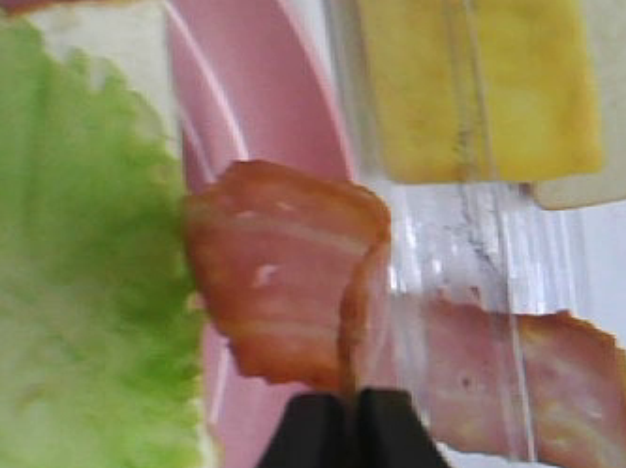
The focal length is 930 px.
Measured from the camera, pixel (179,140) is 0.198 meters away.
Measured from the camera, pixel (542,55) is 0.228 meters away.
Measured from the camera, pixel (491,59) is 0.235 meters away.
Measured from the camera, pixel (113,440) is 0.185 meters away.
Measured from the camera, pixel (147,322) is 0.189 meters away.
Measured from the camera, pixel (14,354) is 0.168 meters away.
